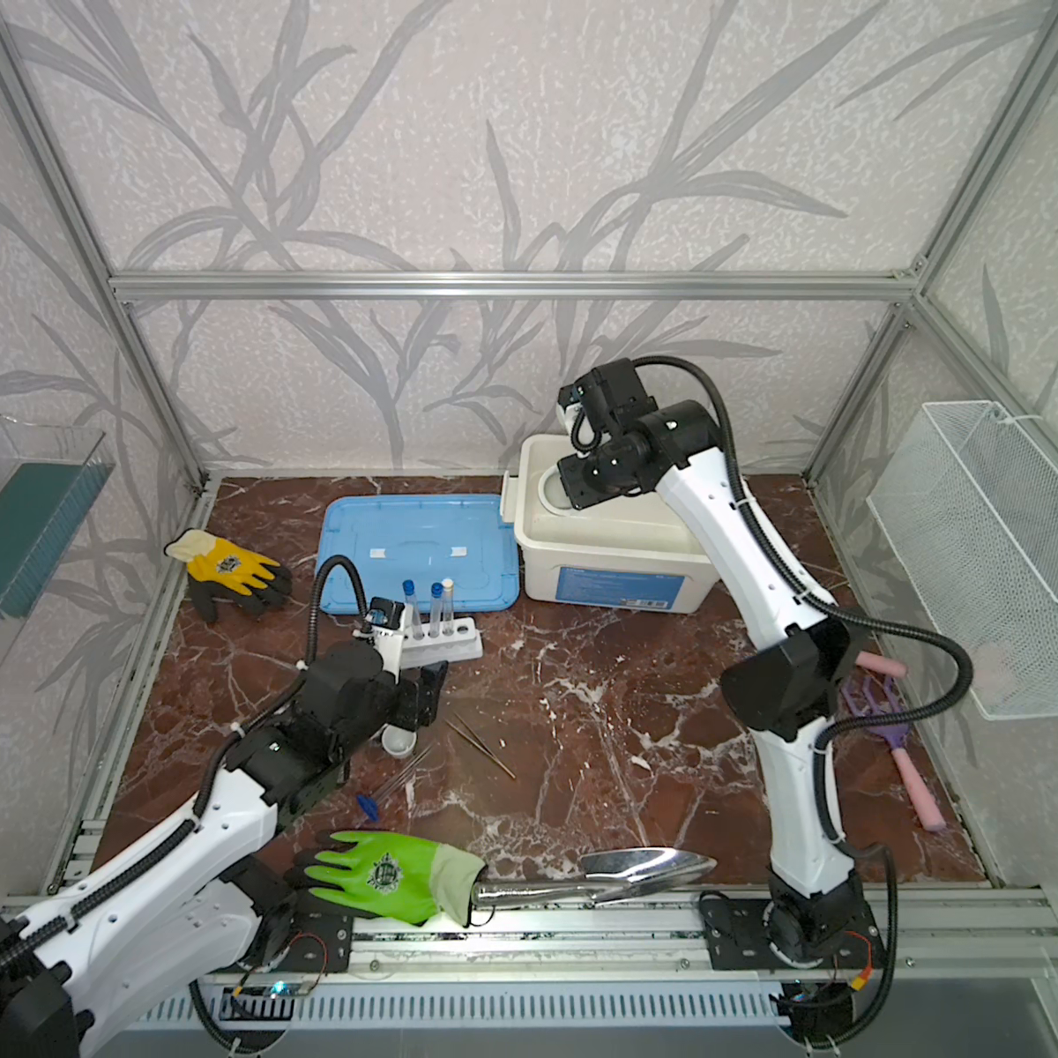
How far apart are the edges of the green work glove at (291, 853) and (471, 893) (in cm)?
22.9
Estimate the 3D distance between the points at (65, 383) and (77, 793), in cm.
57.7
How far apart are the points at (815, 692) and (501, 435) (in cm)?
76.2
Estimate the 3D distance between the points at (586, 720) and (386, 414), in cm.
64.2
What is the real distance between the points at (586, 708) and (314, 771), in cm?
47.2
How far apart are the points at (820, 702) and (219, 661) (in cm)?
81.8
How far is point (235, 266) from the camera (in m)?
0.970
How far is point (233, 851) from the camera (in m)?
0.532
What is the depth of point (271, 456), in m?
1.268
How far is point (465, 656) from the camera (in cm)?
99.9
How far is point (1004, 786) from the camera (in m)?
0.850
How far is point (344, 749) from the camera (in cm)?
63.4
